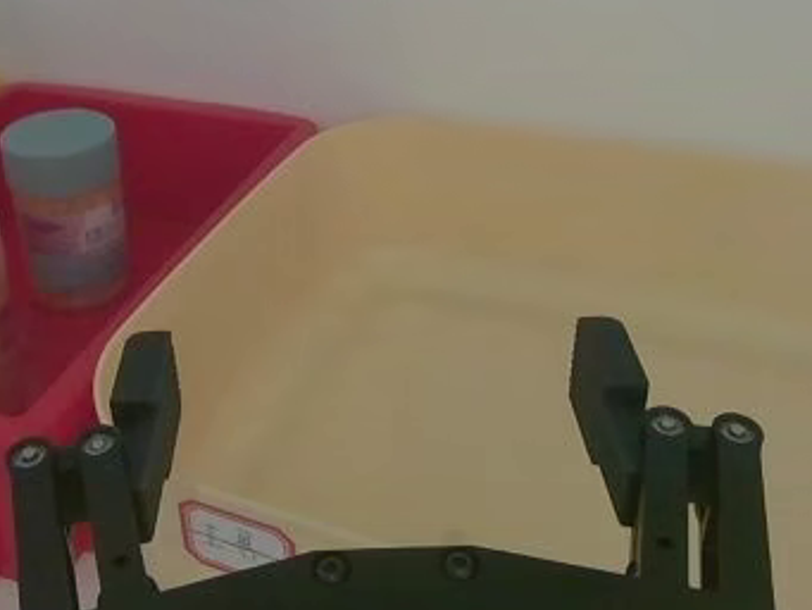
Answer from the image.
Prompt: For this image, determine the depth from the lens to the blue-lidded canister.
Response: roughly 38.7 centimetres

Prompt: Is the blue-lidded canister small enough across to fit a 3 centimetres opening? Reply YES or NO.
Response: NO

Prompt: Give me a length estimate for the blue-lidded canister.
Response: roughly 8.8 centimetres

